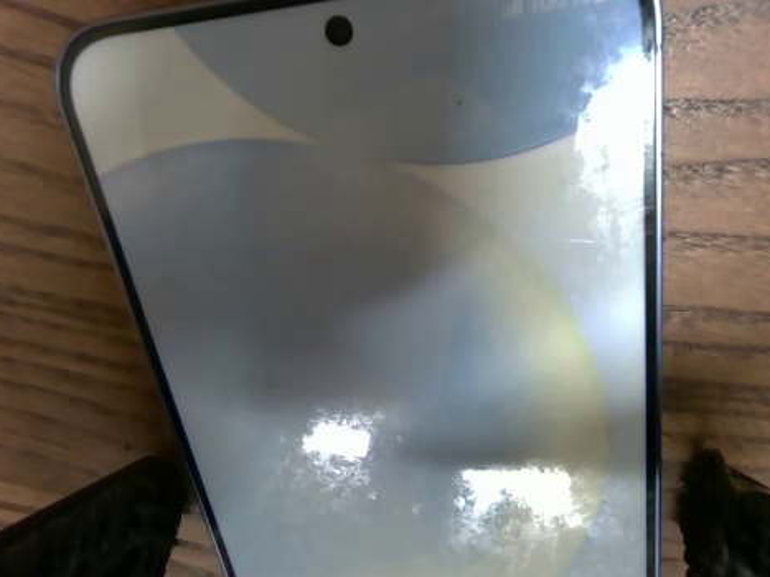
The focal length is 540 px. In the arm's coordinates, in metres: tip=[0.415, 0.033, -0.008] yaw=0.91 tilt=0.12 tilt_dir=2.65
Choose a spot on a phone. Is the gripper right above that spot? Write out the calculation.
Phone: at (375, 167)
Spot straight below the gripper: (434, 487)
Error right in the picture ≈ -0.009 m
Error up in the picture ≈ 0.055 m
Picture right, in the arm's axes = (cos(yaw), sin(yaw)) = (cos(0.91), sin(0.91)) = (0.614, 0.790)
Picture up, in the arm's axes = (-sin(yaw), cos(yaw)) = (-0.790, 0.614)
Move = error right · picture right + error up · picture up = -0.009 · (0.614, 0.790) + 0.055 · (-0.790, 0.614) = (-0.049, 0.027) m
Goal = tip + move = (0.415, 0.033) + (-0.049, 0.027) = (0.366, 0.060) m
Distance to move = √((-0.049)² + 0.027²) = 0.056 m
Lined up (within 0.02 m)? 0.056 ≥ 0.02, so no
